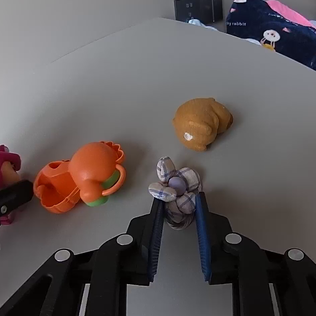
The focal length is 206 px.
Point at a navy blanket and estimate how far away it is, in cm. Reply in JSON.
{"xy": [280, 35], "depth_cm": 38.3}
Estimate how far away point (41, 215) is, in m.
0.128
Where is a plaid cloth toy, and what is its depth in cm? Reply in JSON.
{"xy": [177, 188], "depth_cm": 12.5}
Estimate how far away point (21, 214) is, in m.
0.128
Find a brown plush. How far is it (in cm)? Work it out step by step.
Position in the image: (201, 122)
Opposite edges: (183, 102), (216, 138)
Size in the image = sqrt((216 - 183)^2 + (138 - 102)^2) = 49 px
Actual size: about 3.5 cm
Depth = focal length * actual size / size in the image = 206 * 3.5 / 49 = 14.7 cm
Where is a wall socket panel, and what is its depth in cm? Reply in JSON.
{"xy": [198, 6], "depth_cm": 45.0}
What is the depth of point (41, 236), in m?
0.117
